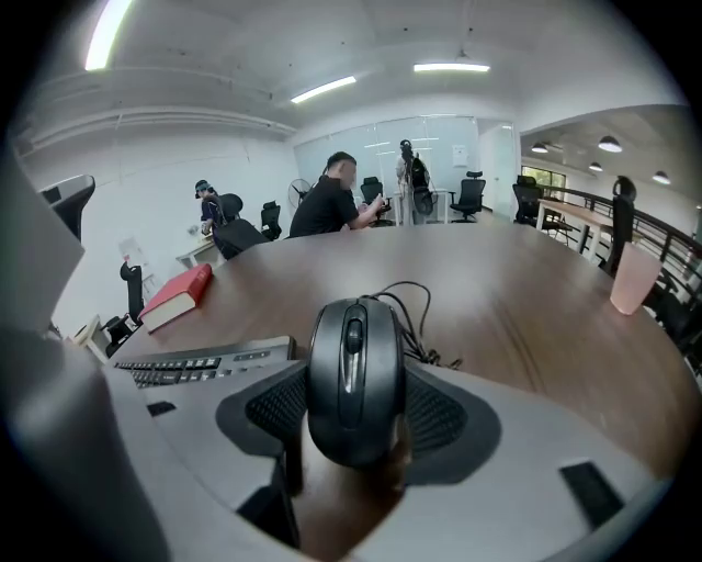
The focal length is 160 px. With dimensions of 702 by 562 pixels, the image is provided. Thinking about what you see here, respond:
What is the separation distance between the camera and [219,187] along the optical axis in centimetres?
227.6

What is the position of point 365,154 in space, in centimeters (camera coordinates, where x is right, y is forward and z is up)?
(23.7, 326.4, 295.3)

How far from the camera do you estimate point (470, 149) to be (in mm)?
2475

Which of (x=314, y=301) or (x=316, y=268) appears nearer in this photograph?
(x=314, y=301)

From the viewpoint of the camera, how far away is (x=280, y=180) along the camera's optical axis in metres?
3.57

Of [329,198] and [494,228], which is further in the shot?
[329,198]

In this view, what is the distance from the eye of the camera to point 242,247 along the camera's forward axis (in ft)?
2.46

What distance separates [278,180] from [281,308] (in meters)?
4.52

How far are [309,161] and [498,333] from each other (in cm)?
497.4

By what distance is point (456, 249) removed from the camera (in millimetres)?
333

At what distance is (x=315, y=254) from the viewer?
1.455ft

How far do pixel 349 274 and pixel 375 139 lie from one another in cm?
419.6

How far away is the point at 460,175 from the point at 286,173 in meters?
4.14

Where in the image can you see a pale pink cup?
[634, 277]

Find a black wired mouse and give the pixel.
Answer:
[353,372]

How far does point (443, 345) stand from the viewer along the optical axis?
15.3 cm

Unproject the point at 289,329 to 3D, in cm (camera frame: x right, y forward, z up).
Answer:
(-8.8, 20.7, -6.3)

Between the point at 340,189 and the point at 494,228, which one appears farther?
the point at 340,189

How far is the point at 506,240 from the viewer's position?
1.113 ft
